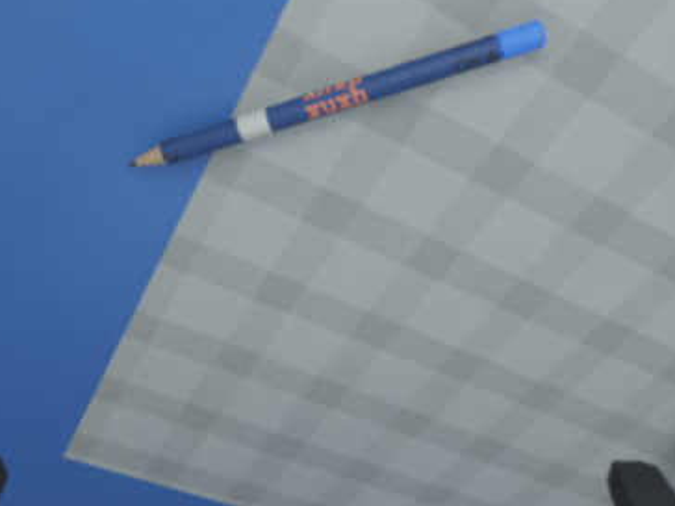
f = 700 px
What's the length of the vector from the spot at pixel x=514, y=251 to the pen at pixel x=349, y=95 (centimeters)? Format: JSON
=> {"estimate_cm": 8.3}
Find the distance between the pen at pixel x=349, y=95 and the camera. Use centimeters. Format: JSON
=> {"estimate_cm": 19.3}
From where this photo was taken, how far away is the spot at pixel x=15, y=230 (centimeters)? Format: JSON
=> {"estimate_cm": 23.2}
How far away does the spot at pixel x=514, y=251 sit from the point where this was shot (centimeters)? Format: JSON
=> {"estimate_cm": 23.5}
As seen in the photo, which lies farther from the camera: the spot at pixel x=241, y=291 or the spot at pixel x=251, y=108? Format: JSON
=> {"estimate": "spot at pixel x=241, y=291"}
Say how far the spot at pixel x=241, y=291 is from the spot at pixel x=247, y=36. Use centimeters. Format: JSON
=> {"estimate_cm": 9.3}
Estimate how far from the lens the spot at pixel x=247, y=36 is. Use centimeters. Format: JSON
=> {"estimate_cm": 19.1}
